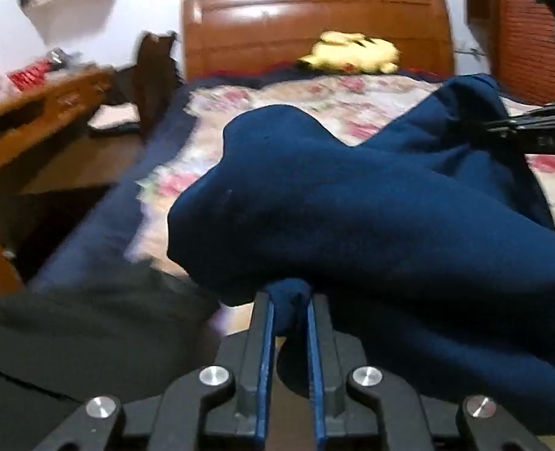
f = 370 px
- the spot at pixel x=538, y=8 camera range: 109 cm
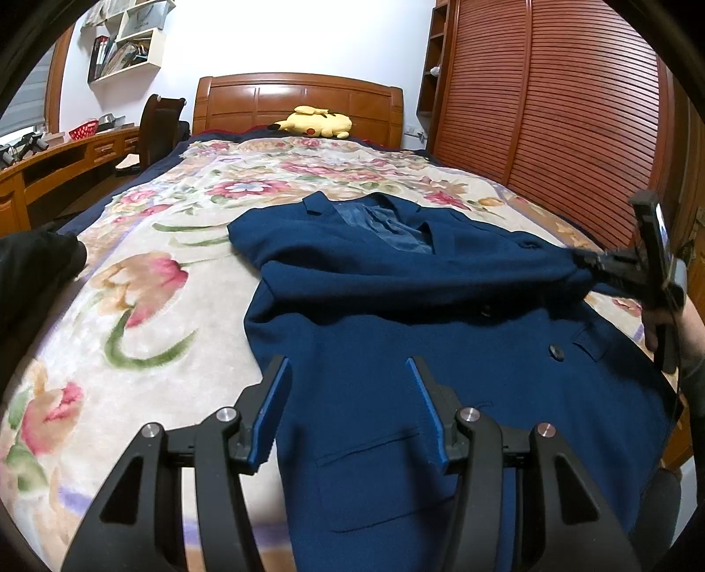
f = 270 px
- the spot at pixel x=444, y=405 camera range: 8 cm
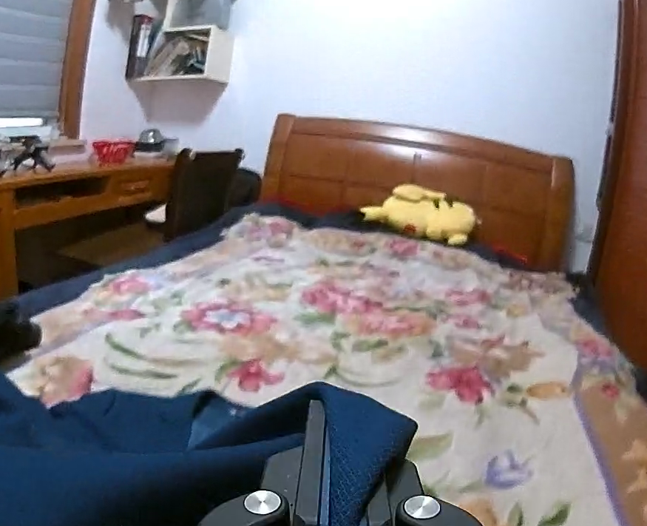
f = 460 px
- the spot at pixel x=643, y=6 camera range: 120 cm
